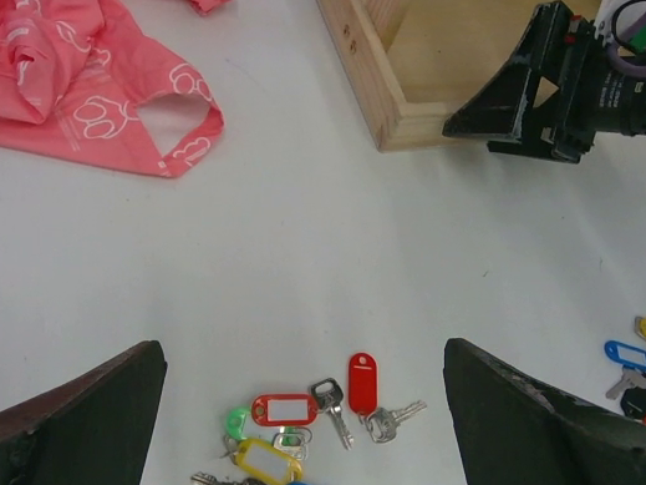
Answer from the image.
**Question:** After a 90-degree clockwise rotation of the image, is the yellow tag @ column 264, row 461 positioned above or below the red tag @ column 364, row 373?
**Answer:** above

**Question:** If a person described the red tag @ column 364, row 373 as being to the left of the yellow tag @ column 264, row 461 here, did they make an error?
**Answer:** yes

